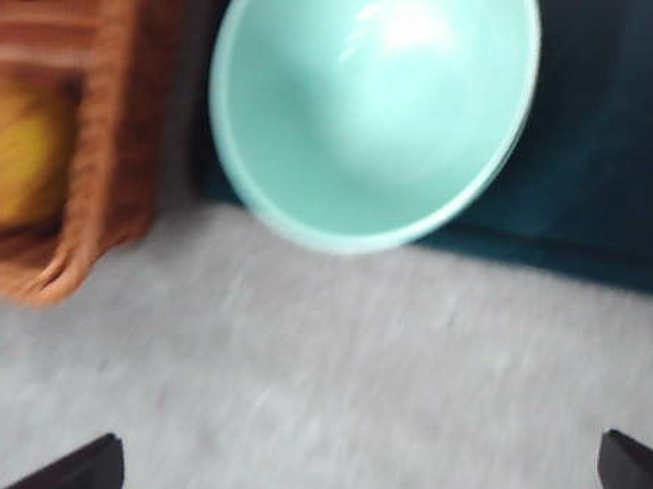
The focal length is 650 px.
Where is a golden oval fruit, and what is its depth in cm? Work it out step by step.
Pixel: (16, 151)
Edges: (2, 229), (25, 80)
Apparent size = sqrt((25 - 2)**2 + (229 - 80)**2) = 151 px
Actual size ~ 7.4 cm
Distance from the camera = focal length * actual size / apparent size = 650 * 7.4 / 151 = 31.9 cm
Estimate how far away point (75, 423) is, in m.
0.362
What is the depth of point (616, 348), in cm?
24.0
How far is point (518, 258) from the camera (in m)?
0.252
